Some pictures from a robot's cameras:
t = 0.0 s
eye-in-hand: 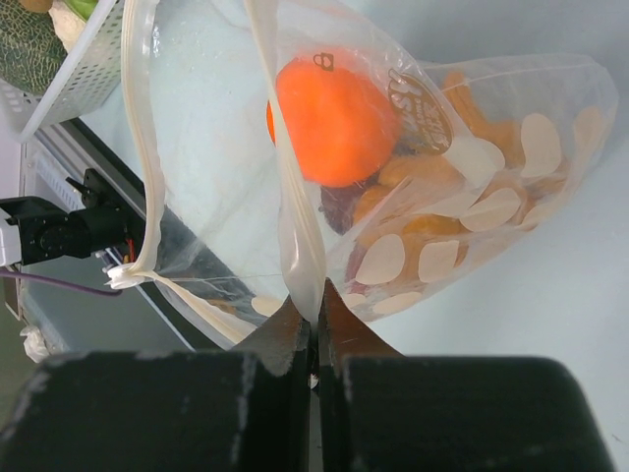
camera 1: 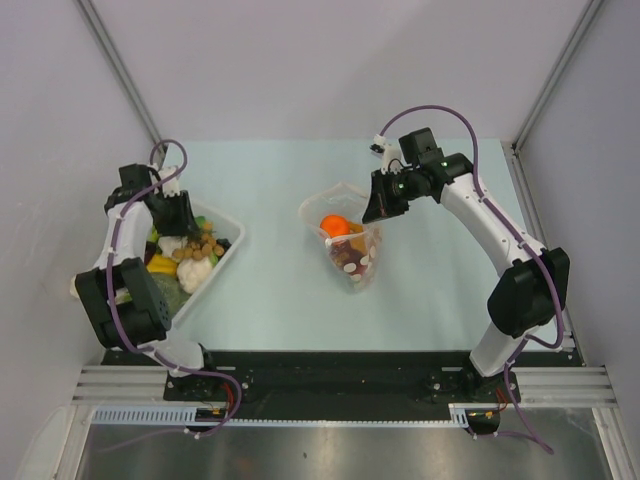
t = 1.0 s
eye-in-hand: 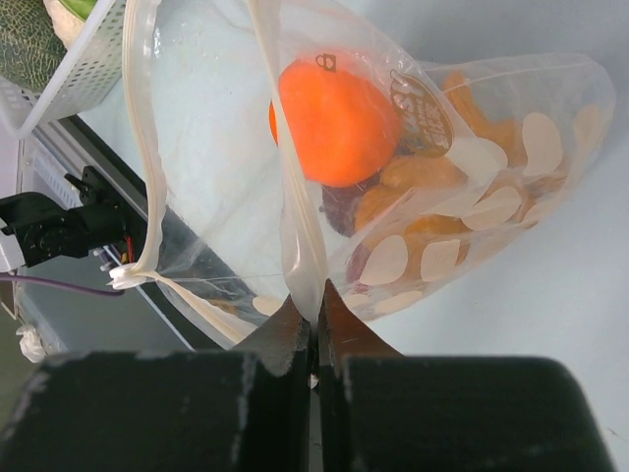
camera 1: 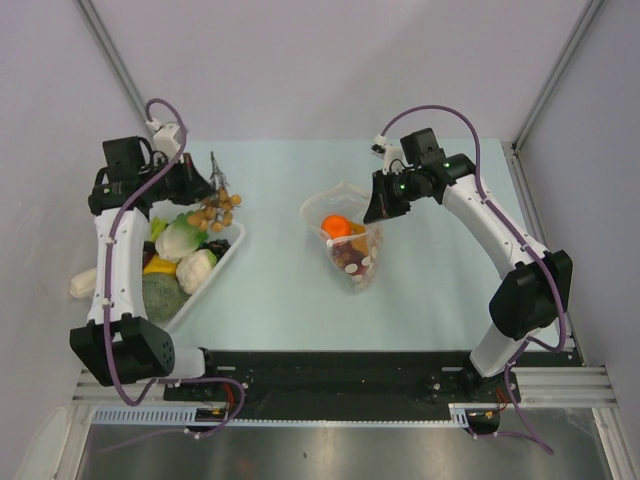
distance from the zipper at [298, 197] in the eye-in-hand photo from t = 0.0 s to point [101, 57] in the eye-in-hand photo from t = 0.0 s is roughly 44 centimetres
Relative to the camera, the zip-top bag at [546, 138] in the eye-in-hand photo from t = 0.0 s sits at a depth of 26 centimetres.
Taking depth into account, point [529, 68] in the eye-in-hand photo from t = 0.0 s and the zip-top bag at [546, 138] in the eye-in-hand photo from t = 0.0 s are 5 centimetres apart.
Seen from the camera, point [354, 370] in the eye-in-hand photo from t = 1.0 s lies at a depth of 3 centimetres.
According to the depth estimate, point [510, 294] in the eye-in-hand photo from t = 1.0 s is 31 centimetres from the camera.
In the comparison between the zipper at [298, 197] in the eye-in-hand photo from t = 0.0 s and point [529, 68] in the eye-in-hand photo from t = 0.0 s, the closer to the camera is the zipper at [298, 197] in the eye-in-hand photo from t = 0.0 s.
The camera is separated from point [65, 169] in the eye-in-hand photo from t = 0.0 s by 64 centimetres.
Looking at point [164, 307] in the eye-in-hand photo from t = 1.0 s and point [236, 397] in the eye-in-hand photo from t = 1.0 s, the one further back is point [164, 307] in the eye-in-hand photo from t = 1.0 s.
